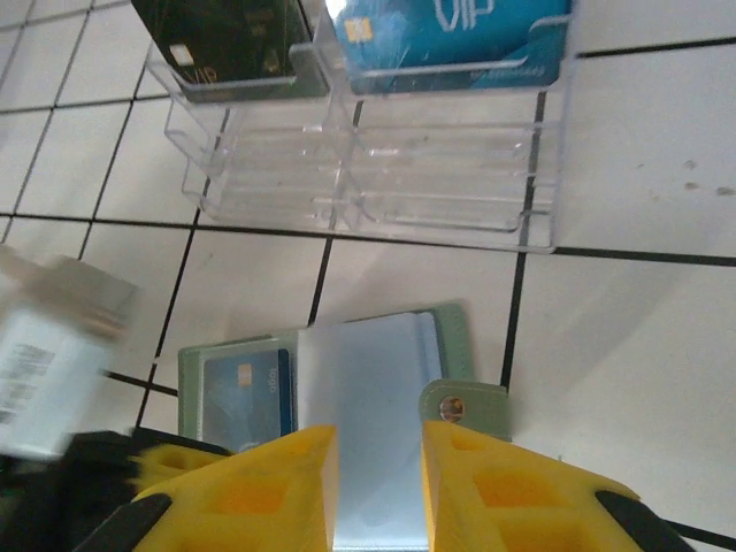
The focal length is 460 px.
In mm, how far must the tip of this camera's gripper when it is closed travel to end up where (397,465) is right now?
107

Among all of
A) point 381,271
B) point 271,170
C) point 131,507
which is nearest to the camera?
point 131,507

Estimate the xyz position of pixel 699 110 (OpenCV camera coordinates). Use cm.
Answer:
(14.1, -7.2, 19.1)

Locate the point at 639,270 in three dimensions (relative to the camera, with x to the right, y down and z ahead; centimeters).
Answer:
(11.1, -0.4, 18.4)

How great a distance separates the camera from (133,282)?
293 mm

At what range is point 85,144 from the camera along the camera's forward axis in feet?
1.165

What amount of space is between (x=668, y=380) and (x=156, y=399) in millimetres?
255

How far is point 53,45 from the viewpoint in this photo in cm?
41.6

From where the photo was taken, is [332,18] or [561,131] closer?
[332,18]

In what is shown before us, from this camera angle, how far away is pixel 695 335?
17.1cm

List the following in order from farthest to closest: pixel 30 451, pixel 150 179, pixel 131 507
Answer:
1. pixel 150 179
2. pixel 30 451
3. pixel 131 507

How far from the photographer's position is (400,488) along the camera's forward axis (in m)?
0.187

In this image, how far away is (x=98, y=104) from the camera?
36.4cm

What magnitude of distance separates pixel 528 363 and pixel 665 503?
6.6cm

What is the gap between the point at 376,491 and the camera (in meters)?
0.191

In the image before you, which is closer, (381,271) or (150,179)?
(381,271)

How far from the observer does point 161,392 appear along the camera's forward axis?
262 millimetres

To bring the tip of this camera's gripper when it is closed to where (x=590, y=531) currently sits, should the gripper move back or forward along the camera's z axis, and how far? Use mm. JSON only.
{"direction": "back", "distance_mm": 38}

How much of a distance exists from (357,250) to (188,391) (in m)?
0.123

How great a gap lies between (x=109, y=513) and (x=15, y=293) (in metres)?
0.072

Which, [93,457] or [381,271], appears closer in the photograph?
[93,457]

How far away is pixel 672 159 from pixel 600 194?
0.031 metres

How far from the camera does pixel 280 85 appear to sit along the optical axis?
0.212 meters

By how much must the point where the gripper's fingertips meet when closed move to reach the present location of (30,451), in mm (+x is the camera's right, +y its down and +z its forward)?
(-86, 8, 19)

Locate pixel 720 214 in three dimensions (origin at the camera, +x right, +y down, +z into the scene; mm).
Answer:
(140, -26, 178)

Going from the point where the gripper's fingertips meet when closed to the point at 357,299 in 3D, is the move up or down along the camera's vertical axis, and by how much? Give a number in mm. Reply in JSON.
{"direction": "up", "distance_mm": 25}

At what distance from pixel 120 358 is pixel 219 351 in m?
0.078
